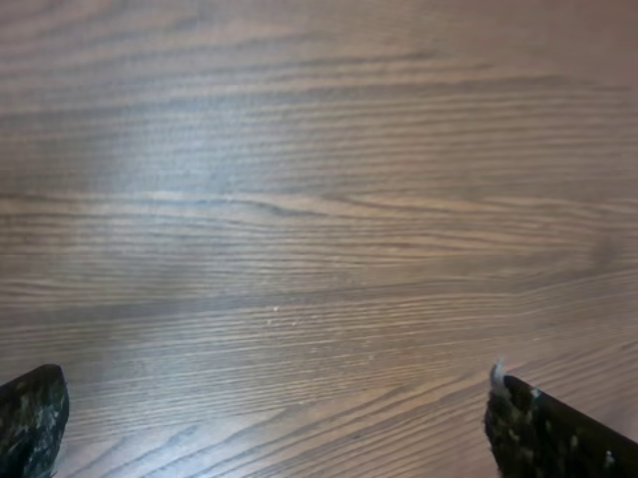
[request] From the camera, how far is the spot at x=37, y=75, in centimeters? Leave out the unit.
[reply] 24.0
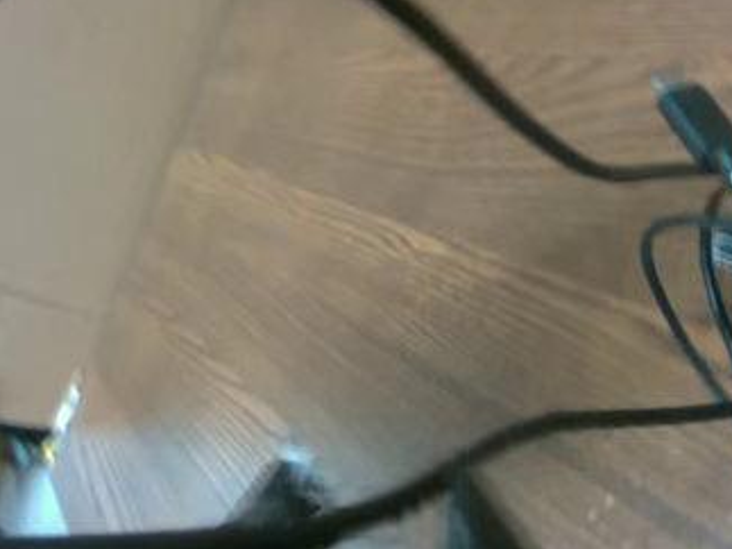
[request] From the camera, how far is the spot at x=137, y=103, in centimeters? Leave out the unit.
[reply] 87.8
